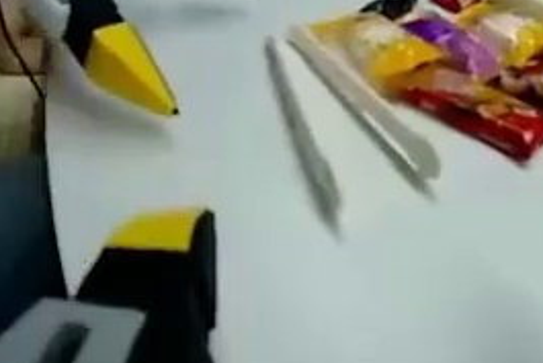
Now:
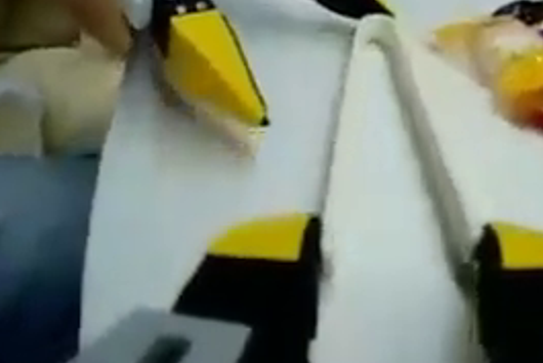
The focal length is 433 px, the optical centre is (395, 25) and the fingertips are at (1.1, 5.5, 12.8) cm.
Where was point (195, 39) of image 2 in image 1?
[113, 47]
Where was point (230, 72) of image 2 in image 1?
[144, 72]
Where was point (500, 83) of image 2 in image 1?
[371, 67]
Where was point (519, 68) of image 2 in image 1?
[386, 55]
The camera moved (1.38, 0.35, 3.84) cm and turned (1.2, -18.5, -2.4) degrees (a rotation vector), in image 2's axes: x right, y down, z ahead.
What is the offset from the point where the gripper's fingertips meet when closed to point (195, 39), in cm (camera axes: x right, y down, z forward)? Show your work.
Same point in image 1: (113, 47)
Lens distortion: too large to triangulate
Estimated depth ≈ 14.0 cm
Right of the camera ≈ -7.0 cm
Down from the camera ≈ 0.5 cm
From the fingertips = (right, down, depth) - fingertips = (-7.0, 0.5, 14.0) - (1.1, 5.5, 12.8) = (-8.1, -5.0, 1.2) cm
Is that point where the fingertips would close? no
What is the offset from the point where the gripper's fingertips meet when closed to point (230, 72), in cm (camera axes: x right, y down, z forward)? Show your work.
Same point in image 1: (144, 72)
Lens distortion: too large to triangulate
Estimated depth ≈ 14.1 cm
Right of the camera ≈ -5.7 cm
Down from the camera ≈ 1.6 cm
From the fingertips = (right, down, depth) - fingertips = (-5.7, 1.6, 14.1) - (1.1, 5.5, 12.8) = (-6.8, -3.9, 1.3) cm
Is that point where the fingertips would close? no
